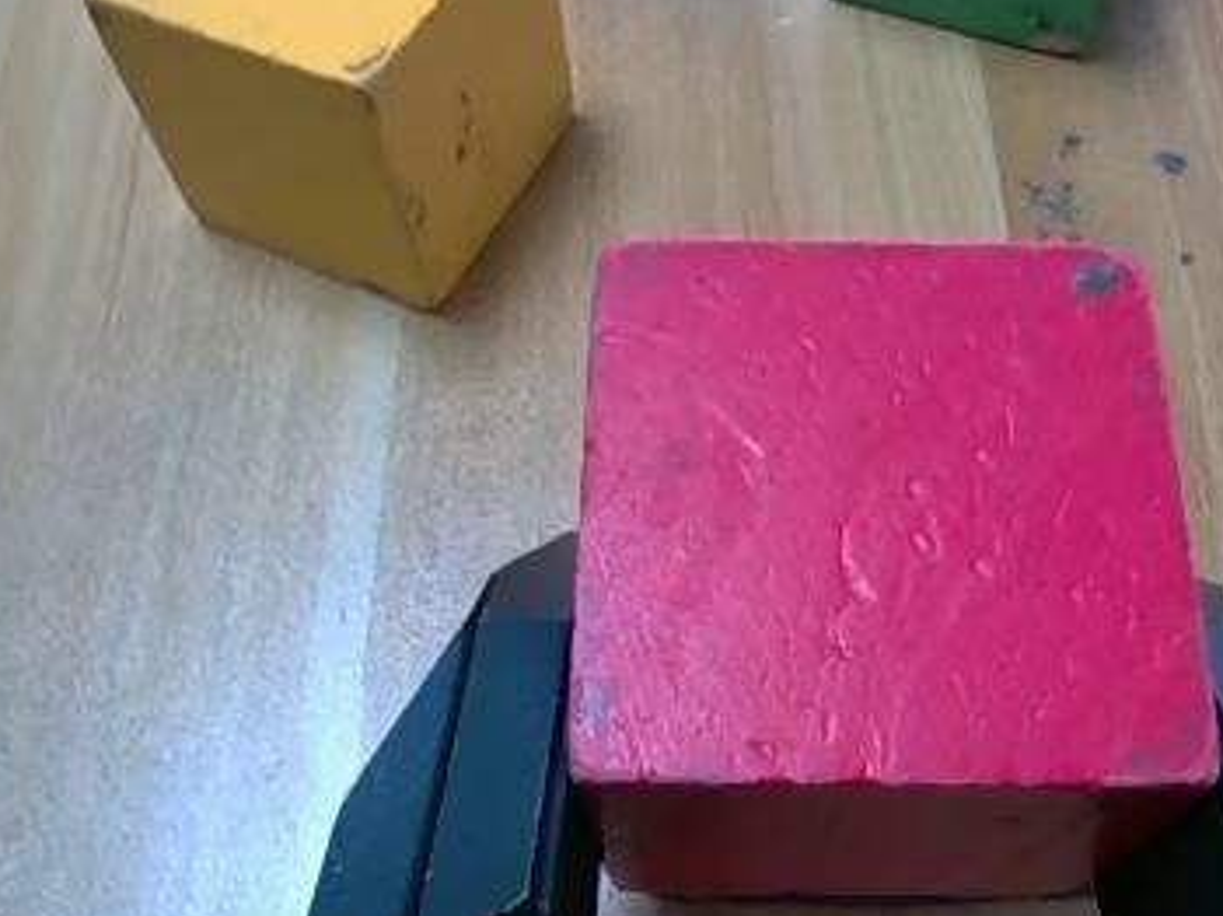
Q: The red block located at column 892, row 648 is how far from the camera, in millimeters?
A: 91 millimeters
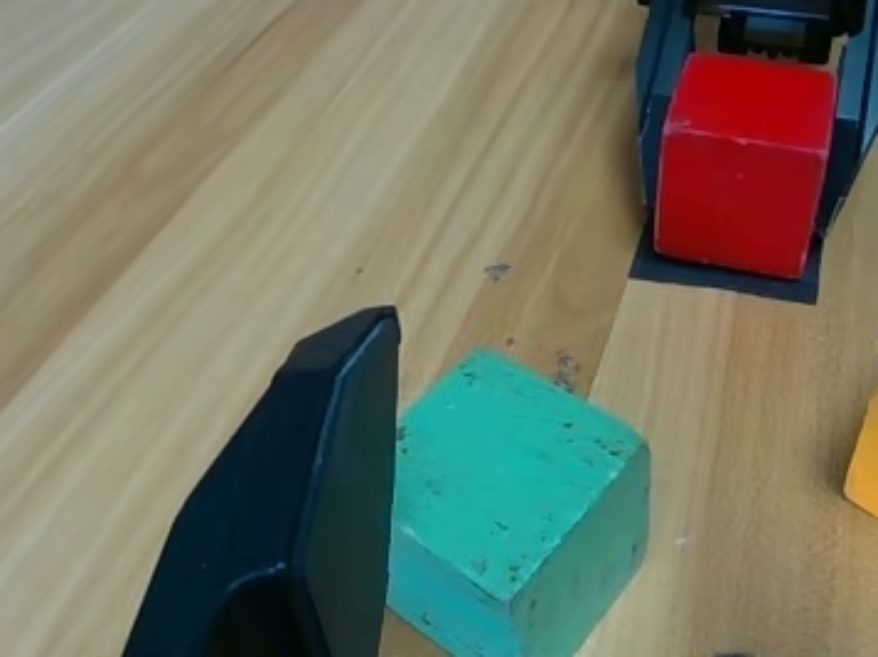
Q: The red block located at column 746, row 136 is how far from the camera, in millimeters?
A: 229 millimeters
